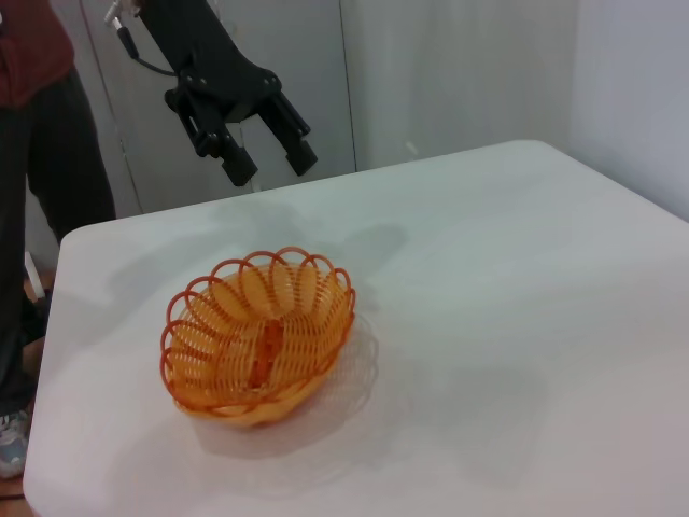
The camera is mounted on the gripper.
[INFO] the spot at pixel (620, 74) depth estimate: 737 millimeters
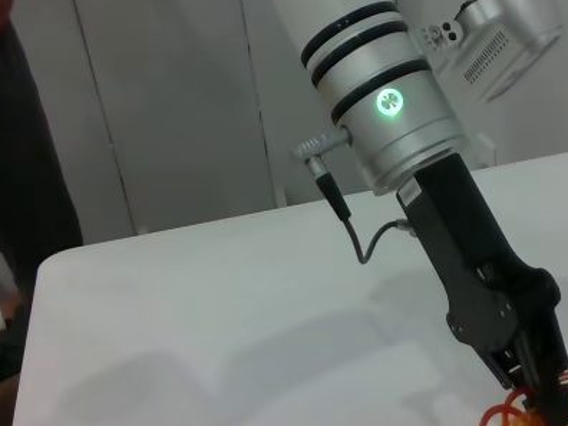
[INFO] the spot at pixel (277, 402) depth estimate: 547 millimeters
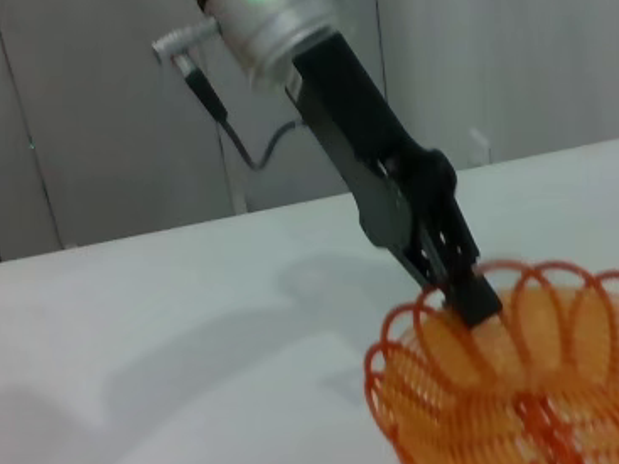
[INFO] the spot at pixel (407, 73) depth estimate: 1896 millimeters
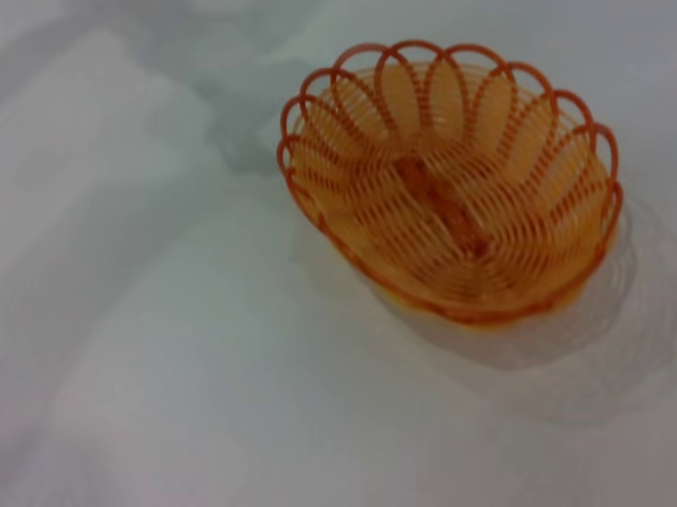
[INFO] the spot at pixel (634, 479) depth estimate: 249 millimeters
